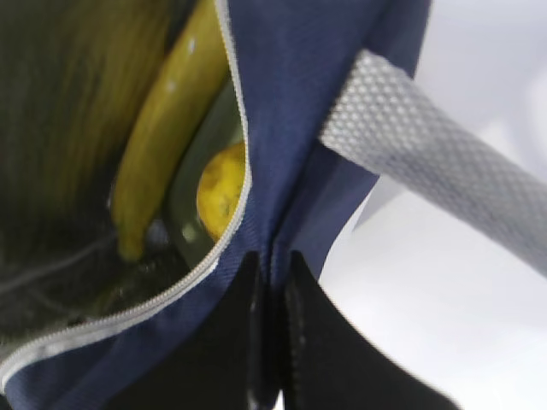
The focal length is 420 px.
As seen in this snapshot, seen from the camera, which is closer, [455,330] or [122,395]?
[122,395]

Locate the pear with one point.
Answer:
(224,190)

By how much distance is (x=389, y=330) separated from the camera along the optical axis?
26.6 centimetres

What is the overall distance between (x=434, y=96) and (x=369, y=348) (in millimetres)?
241

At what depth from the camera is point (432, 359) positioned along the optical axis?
0.251 metres

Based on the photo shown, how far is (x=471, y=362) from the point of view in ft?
0.785

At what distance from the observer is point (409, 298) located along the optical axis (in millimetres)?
262

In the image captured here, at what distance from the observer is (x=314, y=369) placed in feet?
0.215

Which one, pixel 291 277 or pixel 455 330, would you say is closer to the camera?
pixel 291 277

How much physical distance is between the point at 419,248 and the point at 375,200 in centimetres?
4.2

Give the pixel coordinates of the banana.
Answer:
(163, 120)

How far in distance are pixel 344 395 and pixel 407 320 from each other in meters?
0.223

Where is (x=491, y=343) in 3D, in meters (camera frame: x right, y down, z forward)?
(0.120, 0.086, 0.235)

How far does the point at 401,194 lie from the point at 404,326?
83 mm

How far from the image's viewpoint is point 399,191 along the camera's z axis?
273 mm

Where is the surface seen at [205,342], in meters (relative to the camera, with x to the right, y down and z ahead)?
(-0.012, 0.027, 0.074)

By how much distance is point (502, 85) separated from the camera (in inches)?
10.04

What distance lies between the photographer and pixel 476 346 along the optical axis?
239mm

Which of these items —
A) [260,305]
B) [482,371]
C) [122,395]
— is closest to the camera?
[122,395]
